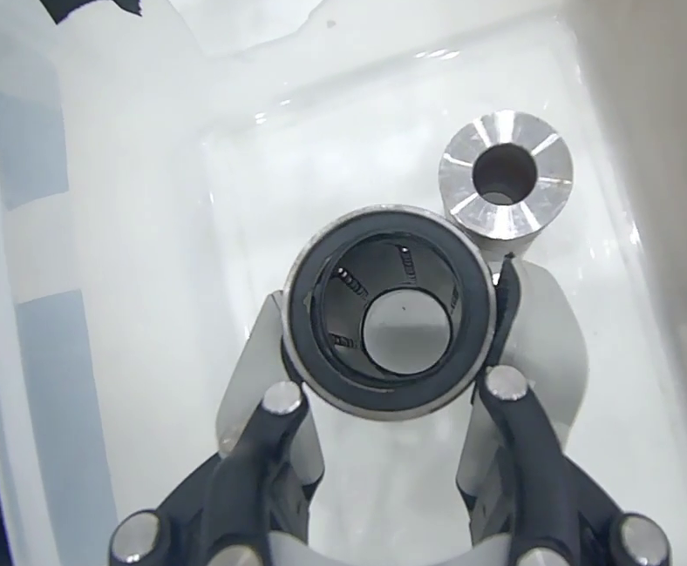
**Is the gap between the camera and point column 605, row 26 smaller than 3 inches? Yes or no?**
no

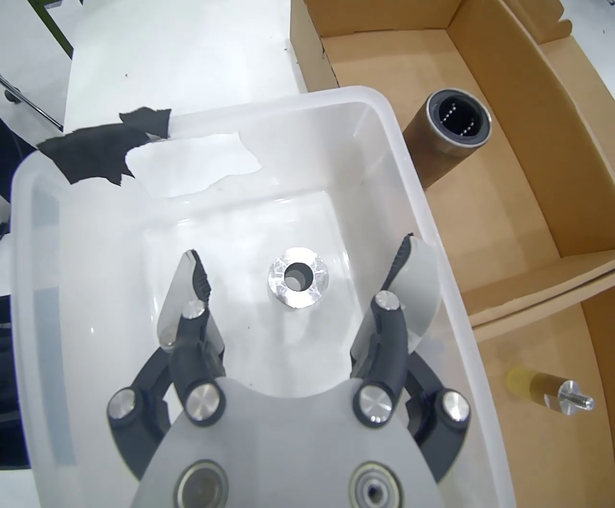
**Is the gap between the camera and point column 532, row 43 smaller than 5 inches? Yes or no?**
no

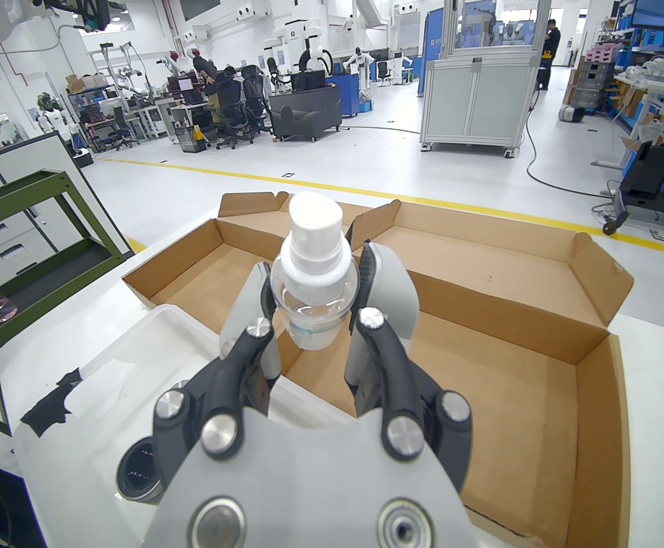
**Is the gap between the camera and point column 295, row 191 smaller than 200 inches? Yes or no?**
yes

